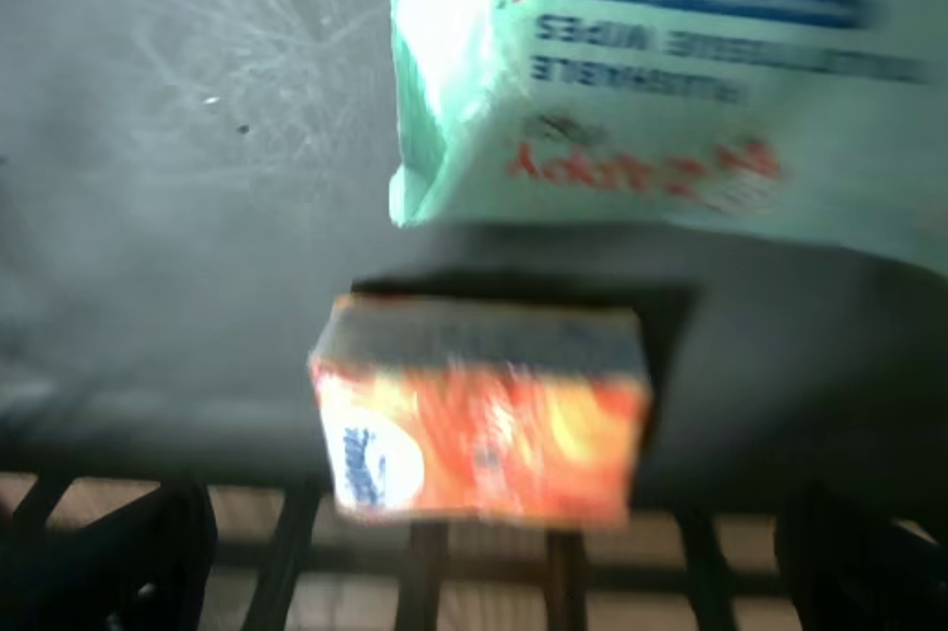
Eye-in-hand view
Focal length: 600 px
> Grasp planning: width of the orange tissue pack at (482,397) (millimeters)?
71 mm
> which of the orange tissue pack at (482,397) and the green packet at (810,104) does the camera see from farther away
The orange tissue pack
